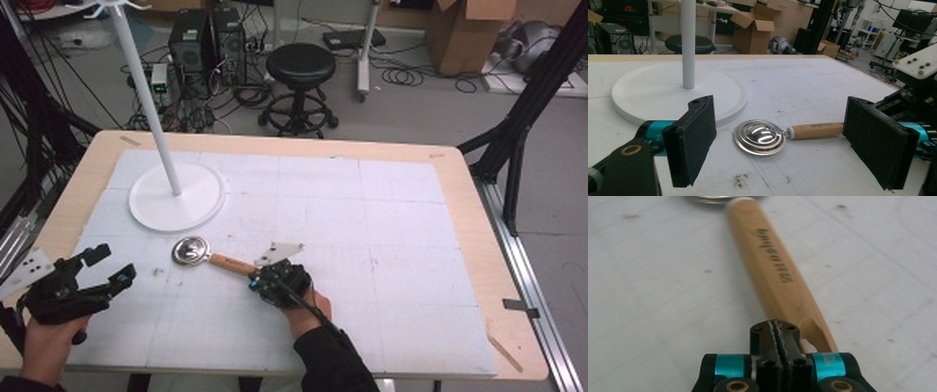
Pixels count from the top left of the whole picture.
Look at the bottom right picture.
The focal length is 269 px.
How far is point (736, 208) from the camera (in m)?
0.153
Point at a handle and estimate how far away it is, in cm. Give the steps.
Position in the image: (773, 266)
Edges: (755, 290), (797, 269)
Span in pixels = √((797 - 755)² + (290 - 269)²) = 47 px
Physical span ≈ 2.2 cm
Distance from the camera = focal length · physical span / span in pixels = 269 · 2.2 / 47 = 12.6 cm
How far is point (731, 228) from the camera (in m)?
0.152
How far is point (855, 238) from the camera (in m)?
0.157
